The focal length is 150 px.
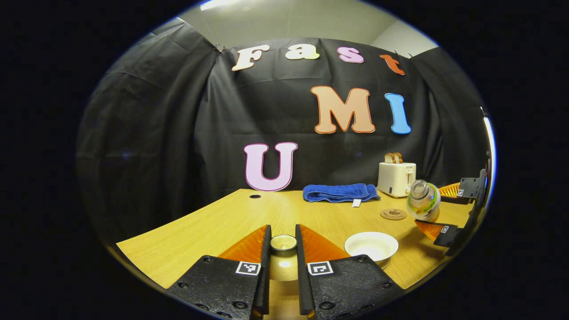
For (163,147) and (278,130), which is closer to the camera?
(163,147)

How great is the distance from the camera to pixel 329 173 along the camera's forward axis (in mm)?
765

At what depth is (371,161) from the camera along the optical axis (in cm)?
70.5

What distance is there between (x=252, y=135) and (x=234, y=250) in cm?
79.6

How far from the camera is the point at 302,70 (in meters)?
0.705

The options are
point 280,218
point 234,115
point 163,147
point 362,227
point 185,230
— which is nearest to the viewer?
point 185,230

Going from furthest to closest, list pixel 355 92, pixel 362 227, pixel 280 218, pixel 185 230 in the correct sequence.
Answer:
1. pixel 355 92
2. pixel 280 218
3. pixel 362 227
4. pixel 185 230

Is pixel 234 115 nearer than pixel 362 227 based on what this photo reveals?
No

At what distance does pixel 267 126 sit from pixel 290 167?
1.000 feet

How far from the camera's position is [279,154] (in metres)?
0.803

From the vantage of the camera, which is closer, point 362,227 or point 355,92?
point 362,227

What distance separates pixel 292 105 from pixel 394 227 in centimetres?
78.4

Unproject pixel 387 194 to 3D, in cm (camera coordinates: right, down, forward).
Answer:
(50.7, 17.5, 55.2)

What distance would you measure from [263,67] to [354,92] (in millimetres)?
617

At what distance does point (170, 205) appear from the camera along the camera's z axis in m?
0.526

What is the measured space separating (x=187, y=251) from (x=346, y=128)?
843 mm

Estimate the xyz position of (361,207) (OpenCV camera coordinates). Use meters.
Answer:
(0.279, 0.185, 0.437)

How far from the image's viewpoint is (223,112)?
0.806 metres

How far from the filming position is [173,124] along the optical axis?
57.4cm

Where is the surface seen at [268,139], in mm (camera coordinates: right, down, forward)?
(-91, -151, 811)

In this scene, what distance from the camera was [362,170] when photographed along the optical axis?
717mm

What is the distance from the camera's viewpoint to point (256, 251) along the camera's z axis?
0.084 metres

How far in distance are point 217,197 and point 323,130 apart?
750mm
